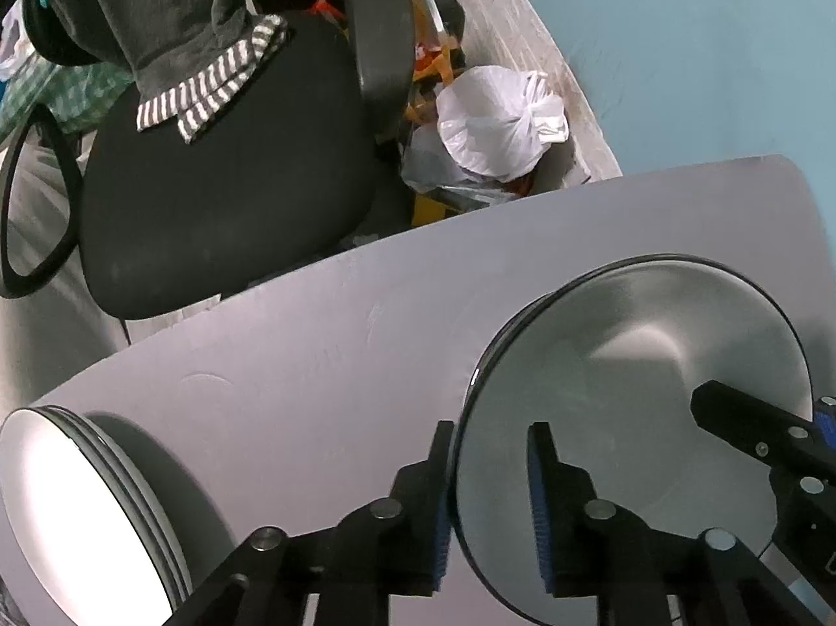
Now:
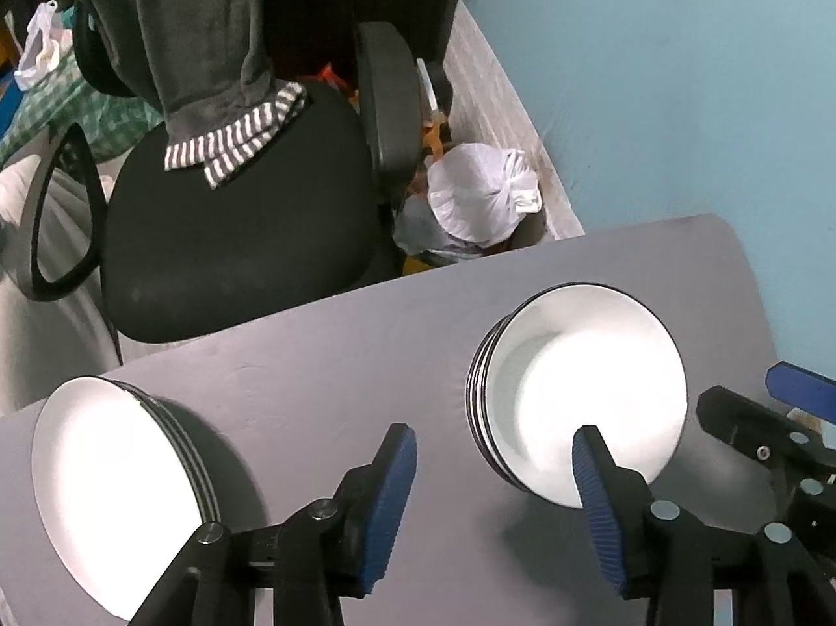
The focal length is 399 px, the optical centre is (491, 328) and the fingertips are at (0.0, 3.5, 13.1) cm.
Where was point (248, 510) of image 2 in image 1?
[210, 534]
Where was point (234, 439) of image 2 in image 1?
[187, 461]
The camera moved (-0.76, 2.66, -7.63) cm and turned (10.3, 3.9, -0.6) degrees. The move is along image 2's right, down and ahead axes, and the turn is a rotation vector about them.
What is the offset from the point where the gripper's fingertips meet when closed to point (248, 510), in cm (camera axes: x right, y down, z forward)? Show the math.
In image 1: (210, 534)
Lens distortion: too large to triangulate
Depth ~ 20.6 cm
Right of the camera ~ -16.0 cm
Down from the camera ~ 12.0 cm
From the fingertips = (right, down, depth) - fingertips = (-16.0, 12.0, 20.6) - (0.0, 3.5, 13.1) = (-16.0, 8.5, 7.5) cm
Would the fingertips close on that exact spot? no
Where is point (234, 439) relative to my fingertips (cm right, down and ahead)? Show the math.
In image 1: (187, 461)
Lens distortion: too large to triangulate
Depth ~ 21.3 cm
Right of the camera ~ -16.8 cm
Down from the camera ~ 7.3 cm
From the fingertips = (right, down, depth) - fingertips = (-16.8, 7.3, 21.3) - (0.0, 3.5, 13.1) = (-16.8, 3.8, 8.2) cm
Would the fingertips close on that exact spot? no
